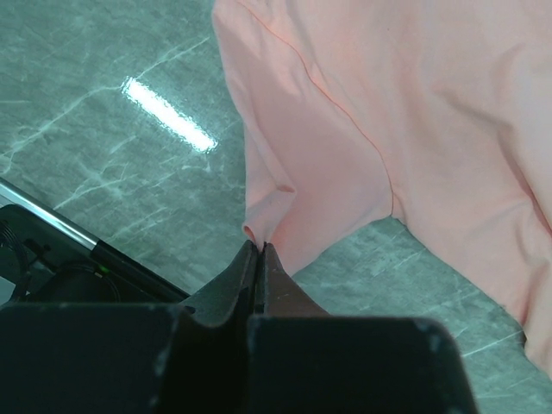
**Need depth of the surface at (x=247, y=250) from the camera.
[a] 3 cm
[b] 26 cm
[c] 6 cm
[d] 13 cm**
[d]

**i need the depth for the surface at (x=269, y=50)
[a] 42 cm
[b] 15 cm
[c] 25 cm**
[c]

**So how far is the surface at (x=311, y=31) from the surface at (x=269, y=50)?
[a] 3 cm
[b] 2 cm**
[a]

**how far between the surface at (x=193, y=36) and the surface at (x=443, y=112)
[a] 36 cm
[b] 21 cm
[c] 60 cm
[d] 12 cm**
[b]

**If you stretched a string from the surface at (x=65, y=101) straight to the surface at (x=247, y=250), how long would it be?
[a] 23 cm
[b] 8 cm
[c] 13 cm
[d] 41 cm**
[a]

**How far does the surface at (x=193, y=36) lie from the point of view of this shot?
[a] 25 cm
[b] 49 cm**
[a]

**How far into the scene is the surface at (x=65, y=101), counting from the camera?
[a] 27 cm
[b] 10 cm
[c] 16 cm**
[a]

